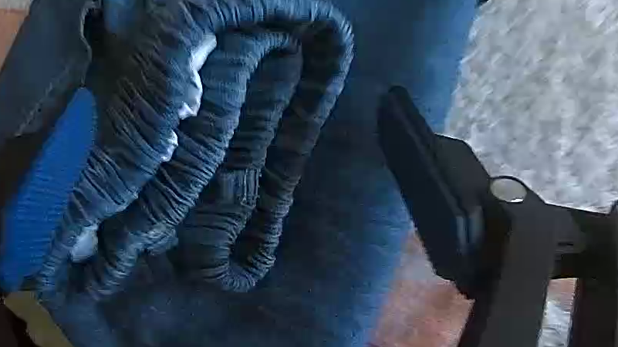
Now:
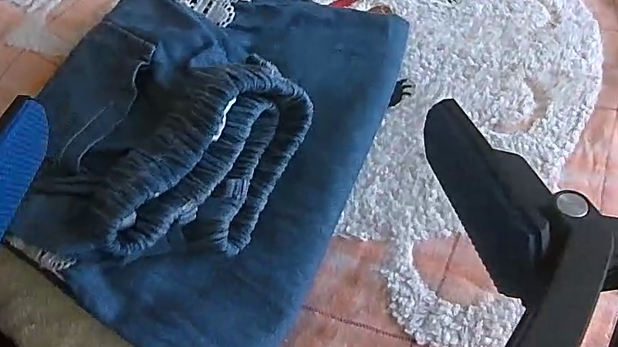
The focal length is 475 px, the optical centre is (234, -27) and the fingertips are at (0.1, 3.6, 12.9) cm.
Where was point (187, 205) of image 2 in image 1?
[156, 228]
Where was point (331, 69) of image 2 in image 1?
out of view
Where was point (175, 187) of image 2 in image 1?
[138, 201]
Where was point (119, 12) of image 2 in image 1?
out of view
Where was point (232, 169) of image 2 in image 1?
[226, 157]
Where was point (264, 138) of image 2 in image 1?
[280, 92]
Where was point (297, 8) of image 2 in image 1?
out of view
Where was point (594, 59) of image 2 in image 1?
out of view
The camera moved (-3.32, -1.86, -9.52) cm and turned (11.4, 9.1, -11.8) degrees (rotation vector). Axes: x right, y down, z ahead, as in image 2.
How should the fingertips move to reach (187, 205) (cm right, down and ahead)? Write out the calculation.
Match in image 1: (156, 228)
Lens distortion: large, but it mostly cancels out here
With the camera's turn undone = (156, 228) rotated by (-11.4, -9.1, 11.8) degrees = (-14, 349)
Shift in x = -14 − 187 = -201 px
Pixels from centre = -14 − 234 = -248 px
Depth = (focal length × move right − pixels from centre × move ahead) / shift = (475 × (-3.32) − (-248) × (-9.52)) / (-201) = (-1577 − 2360.96) / (-201) = -3937.96 / (-201) = 19.6 cm
Right of the camera ≈ -2.2 cm
Down from the camera ≈ 10.5 cm
From the fingertips = (right, down, depth) − fingertips = (-2.2, 10.5, 19.6) − (0.1, 3.6, 12.9) = (-2.3, 6.9, 6.7) cm
Between the fingers? no
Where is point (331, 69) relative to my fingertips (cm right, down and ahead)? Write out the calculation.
Match in image 1: out of view, so can't triangulate
Depth ≈ 27.1 cm
Right of the camera ≈ 5.7 cm
Down from the camera ≈ 5.7 cm
From the fingertips = (right, down, depth) − fingertips = (5.7, 5.7, 27.1) − (0.1, 3.6, 12.9) = (5.6, 2.1, 14.2) cm
Between the fingers? no
